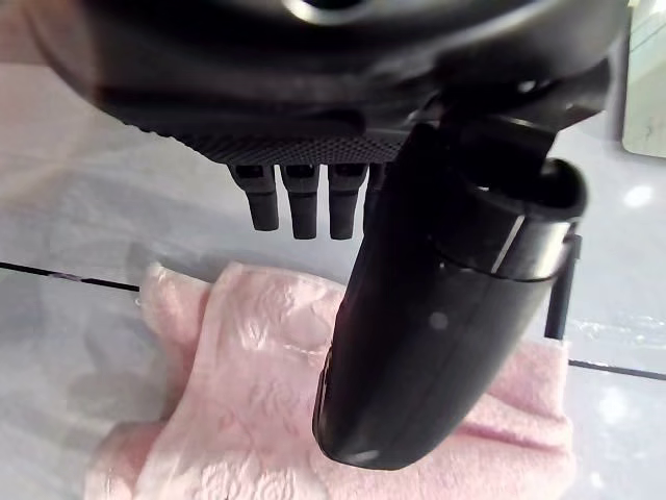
The spot at pixel (507, 329) sits 5.1 centimeters from the camera.
Of the spot at pixel (119, 330) and the spot at pixel (264, 377), the more distant from the viewpoint is the spot at pixel (119, 330).
Seen from the camera, the spot at pixel (360, 408) lies at a depth of 6.6 centimeters.
Of the pair the spot at pixel (3, 249) and the spot at pixel (279, 459), the one farther out is the spot at pixel (3, 249).
The camera is separated from the spot at pixel (614, 392) by 29.2 centimeters.
